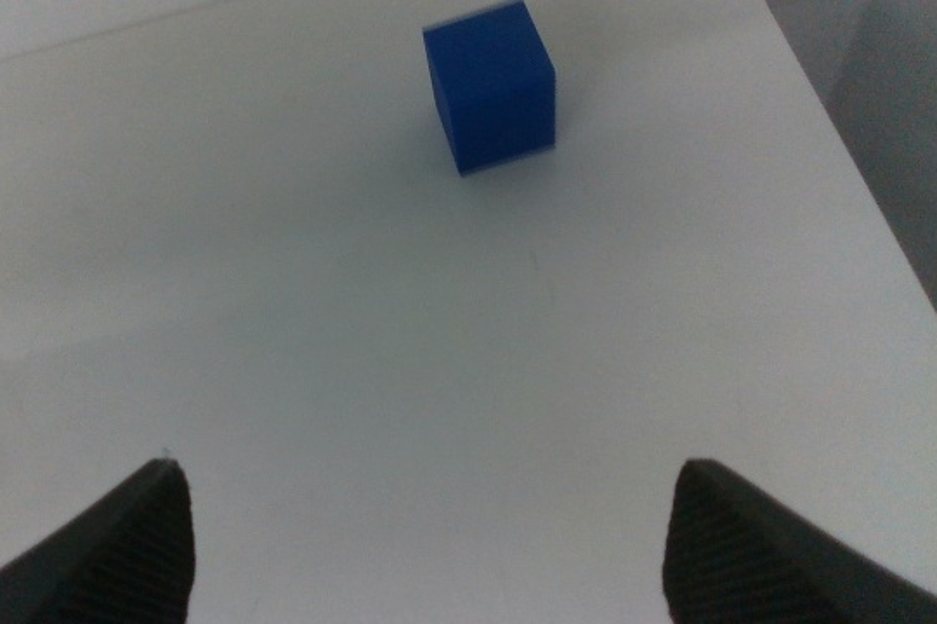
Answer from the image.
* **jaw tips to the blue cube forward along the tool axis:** 10.7 inches.
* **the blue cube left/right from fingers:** 1.6 inches right.
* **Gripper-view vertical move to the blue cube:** Up.
